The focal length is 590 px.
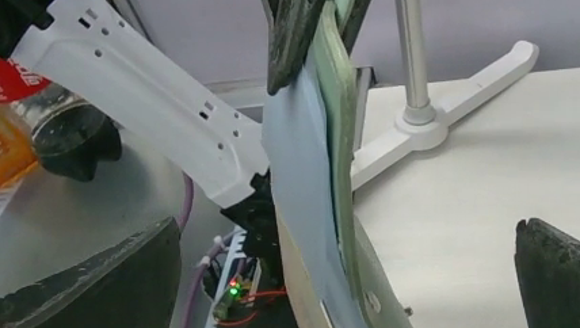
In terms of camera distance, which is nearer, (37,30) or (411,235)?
(37,30)

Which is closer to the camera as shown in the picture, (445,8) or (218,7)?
(445,8)

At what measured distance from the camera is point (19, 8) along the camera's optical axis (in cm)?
39.0

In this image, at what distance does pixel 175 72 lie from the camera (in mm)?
461

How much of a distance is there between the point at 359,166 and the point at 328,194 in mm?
488

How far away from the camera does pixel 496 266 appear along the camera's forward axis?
20.74 inches

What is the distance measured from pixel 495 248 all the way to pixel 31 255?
52.9 centimetres

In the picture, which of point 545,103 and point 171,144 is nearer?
point 171,144

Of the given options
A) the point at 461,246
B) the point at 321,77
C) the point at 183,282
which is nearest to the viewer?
the point at 321,77

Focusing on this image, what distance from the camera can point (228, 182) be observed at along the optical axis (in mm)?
470

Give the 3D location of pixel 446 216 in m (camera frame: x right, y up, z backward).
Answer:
(0.160, -0.053, -0.582)

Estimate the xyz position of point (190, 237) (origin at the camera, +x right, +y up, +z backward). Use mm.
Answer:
(-108, -82, -665)

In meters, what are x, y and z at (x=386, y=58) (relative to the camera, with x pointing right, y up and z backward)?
(0.130, 0.139, -0.770)

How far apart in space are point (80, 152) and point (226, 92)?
0.687 ft

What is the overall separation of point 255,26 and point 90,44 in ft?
1.251

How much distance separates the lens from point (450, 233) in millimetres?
567

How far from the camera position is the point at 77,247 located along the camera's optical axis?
2.320 ft

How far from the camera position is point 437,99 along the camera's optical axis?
67.8 centimetres

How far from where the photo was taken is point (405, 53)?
576 mm

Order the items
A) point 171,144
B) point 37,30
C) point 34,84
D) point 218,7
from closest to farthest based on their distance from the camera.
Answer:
point 37,30
point 171,144
point 34,84
point 218,7

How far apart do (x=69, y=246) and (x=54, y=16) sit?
0.377m

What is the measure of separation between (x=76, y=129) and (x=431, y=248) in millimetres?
465

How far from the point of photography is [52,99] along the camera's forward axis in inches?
31.08
